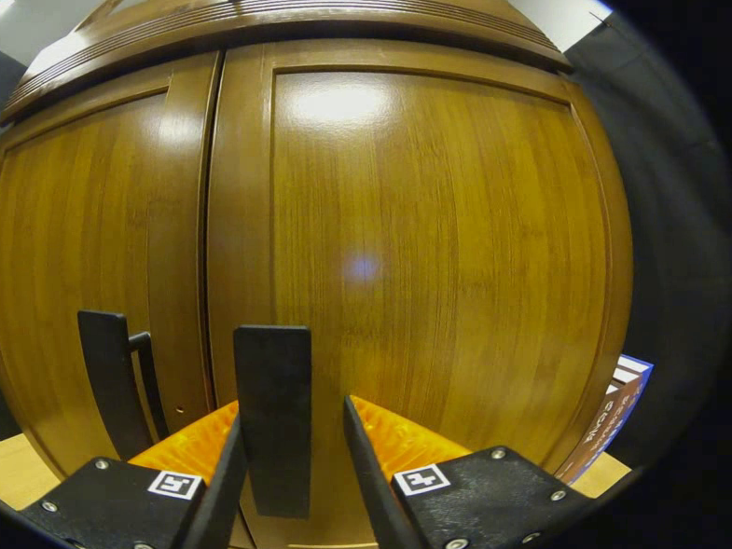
Estimate how far from the lens the spot at pixel (x=234, y=321) is. Tell me briefly.
Answer:
About 138 millimeters.
Report the depth value at the spot at pixel (x=431, y=138). Tell me briefly.
Answer:
About 146 millimeters.
Range to the spot at pixel (x=278, y=353)? Tell me briefly.
Answer:
The depth is 110 millimeters.
What's the camera's distance to the spot at pixel (x=78, y=319)? Tell me briefly.
Answer:
Roughly 92 millimeters from the viewpoint.
Depth-wise, the spot at pixel (x=342, y=425) or the spot at pixel (x=198, y=465): which comes first? Tell me briefly.
Answer:
That would be the spot at pixel (x=198, y=465).
Estimate, in the real 3D scene, the distance from the spot at pixel (x=431, y=138) to the spot at pixel (x=78, y=319). Tell me briefly.
Answer:
Close to 214 millimeters.
Checking: how far is the spot at pixel (x=222, y=38) from my camera right now? Tell me briefly.
Answer:
Roughly 124 millimeters.
